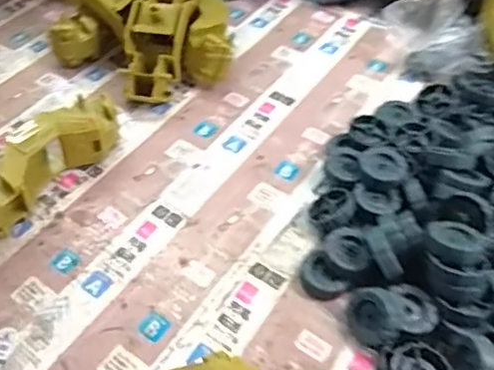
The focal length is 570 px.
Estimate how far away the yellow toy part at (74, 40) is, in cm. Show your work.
Edges: (75, 13), (75, 68)
True span ≈ 6.3 cm
Apparent span = 68 − 13 = 55 px
Distance from the camera = focal length × true span / apparent span = 570 × 6.3 / 55 = 65.3 cm
